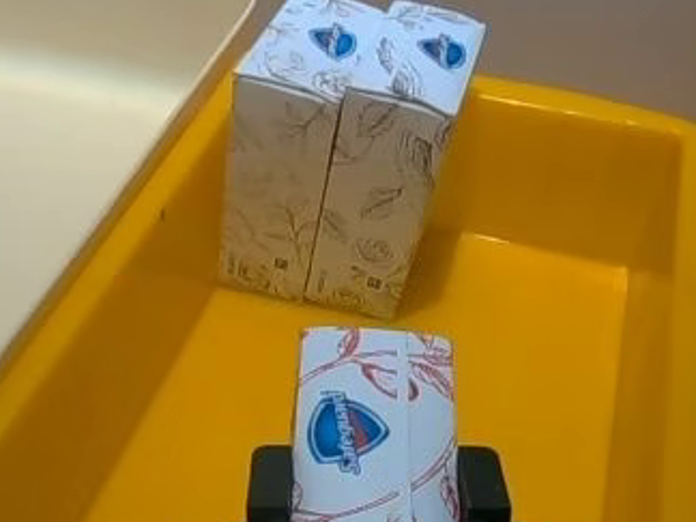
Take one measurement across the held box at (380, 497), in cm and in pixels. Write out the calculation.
Actual span ≈ 3.2 cm
Opposite edges: (292, 490), (459, 504)
Span in pixels = √((459 - 292)² + (504 - 490)²) = 168 px
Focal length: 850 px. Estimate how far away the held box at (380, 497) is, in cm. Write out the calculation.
Distance from the camera = focal length × actual span / span in pixels = 850 × 3.2 / 168 = 16.2 cm
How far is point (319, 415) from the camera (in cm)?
16.9
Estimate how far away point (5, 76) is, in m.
0.444
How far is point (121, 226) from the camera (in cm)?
26.2
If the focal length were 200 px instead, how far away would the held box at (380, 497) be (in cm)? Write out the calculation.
Distance from the camera = focal length × actual span / span in pixels = 200 × 3.2 / 168 = 3.8 cm
